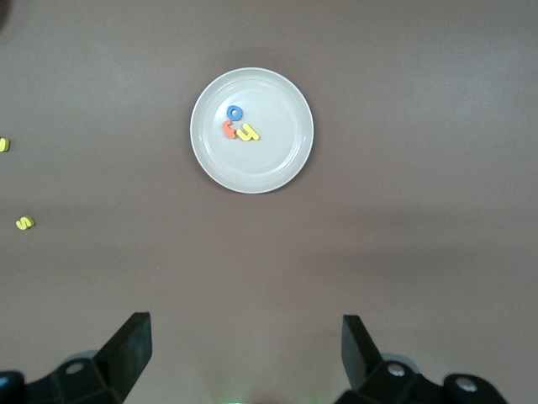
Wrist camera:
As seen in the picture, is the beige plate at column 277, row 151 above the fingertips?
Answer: Yes.
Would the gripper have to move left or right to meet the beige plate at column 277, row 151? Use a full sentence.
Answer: Horizontally, the beige plate at column 277, row 151 is offset from the gripper to the right.
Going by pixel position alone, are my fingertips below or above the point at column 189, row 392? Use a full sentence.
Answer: The fingertips appear above the point at column 189, row 392 in the image.
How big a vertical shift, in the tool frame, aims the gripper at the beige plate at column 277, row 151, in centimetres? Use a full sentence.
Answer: In the wrist view, the vertical jog that puts the tool tip in line with the beige plate at column 277, row 151 is 10.1 centimeters up.
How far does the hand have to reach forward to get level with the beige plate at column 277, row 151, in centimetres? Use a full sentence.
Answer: The forward offset of the beige plate at column 277, row 151 from the gripper's fingertips along the approach axis is 39.7 centimeters.
